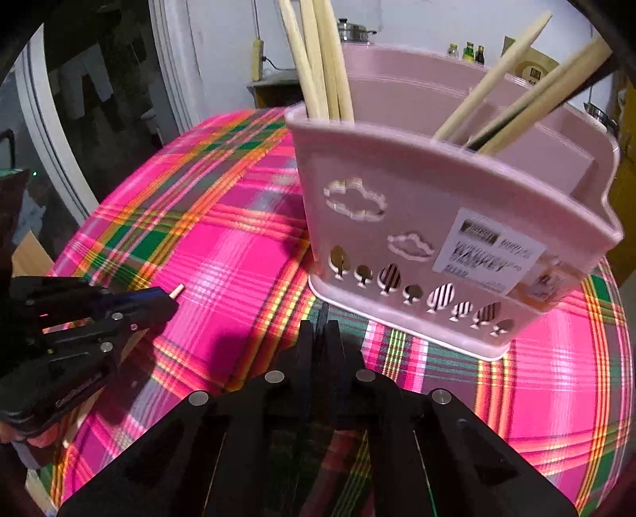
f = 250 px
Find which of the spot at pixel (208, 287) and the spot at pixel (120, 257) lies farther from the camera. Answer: spot at pixel (120, 257)
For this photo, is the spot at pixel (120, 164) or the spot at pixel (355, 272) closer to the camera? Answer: spot at pixel (355, 272)
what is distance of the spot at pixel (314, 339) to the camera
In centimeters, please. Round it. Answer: 11
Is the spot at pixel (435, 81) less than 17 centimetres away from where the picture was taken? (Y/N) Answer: Y
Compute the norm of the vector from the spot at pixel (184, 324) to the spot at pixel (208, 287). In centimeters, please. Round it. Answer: 3
